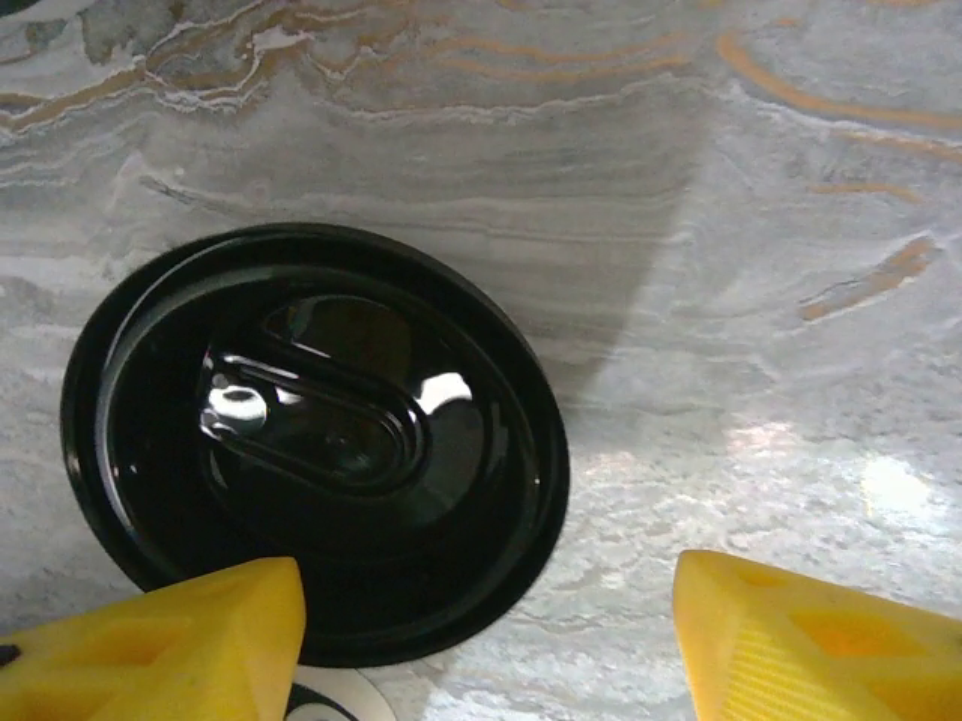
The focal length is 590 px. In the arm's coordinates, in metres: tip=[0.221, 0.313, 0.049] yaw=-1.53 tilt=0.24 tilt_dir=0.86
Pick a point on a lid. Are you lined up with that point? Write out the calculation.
Lid: pixel (302, 391)
Spot straight below the gripper: (503, 531)
Error right in the image: about -0.043 m
Error up in the image: about 0.023 m
Image right, in the arm's axes = (cos(yaw), sin(yaw)) = (cos(-1.53), sin(-1.53)) = (0.041, -0.999)
Image up, in the arm's axes = (-sin(yaw), cos(yaw)) = (0.999, 0.041)
Move = error right * image right + error up * image up = -0.043 * (0.041, -0.999) + 0.023 * (0.999, 0.041) = (0.021, 0.044) m
New position = tip + move = (0.221, 0.313) + (0.021, 0.044) = (0.242, 0.357) m
Distance to move = sqrt(0.021^2 + 0.044^2) = 0.049 m
Lined up (within 0.02 m)? 0.049 >= 0.02, so no
